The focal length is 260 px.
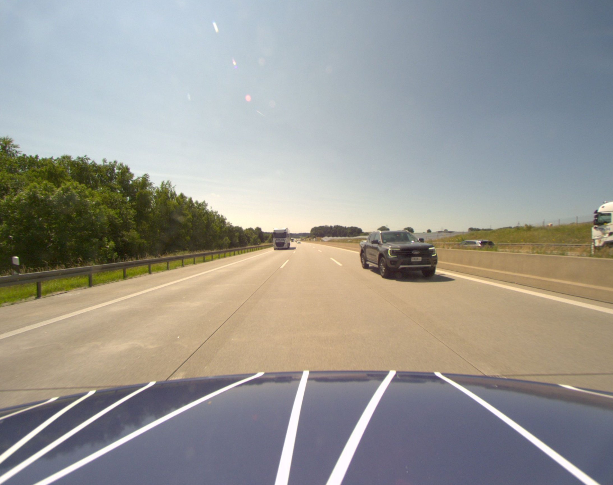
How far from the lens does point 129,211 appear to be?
29744 mm

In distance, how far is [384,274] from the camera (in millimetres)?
11229

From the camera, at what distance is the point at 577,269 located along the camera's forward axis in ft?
19.6

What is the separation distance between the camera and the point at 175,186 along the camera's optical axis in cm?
4565

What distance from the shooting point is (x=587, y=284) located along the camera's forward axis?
5757 mm

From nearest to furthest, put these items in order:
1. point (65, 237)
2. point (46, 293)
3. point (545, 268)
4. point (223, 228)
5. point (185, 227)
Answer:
1. point (545, 268)
2. point (46, 293)
3. point (65, 237)
4. point (185, 227)
5. point (223, 228)

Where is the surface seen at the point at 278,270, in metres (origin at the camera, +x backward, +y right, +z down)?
(-14.34, -1.57, 1.58)

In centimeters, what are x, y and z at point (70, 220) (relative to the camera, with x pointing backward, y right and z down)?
(-1800, -1666, -152)

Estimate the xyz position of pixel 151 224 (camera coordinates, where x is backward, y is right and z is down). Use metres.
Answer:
(-39.68, -24.05, -2.69)

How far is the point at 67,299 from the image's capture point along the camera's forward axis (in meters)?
8.47

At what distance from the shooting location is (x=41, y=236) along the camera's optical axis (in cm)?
1537

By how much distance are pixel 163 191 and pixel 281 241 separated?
22.2m

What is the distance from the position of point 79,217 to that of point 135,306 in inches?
571

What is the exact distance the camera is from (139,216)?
3504 centimetres

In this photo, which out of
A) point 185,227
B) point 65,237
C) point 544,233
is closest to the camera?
point 65,237

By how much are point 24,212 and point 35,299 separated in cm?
1105

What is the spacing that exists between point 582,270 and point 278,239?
4081 centimetres

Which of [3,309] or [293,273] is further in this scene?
[293,273]

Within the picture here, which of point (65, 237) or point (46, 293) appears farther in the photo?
point (65, 237)

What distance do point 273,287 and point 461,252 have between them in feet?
27.0

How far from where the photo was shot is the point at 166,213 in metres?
40.6

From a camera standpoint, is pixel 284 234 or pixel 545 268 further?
pixel 284 234

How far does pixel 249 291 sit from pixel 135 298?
373cm
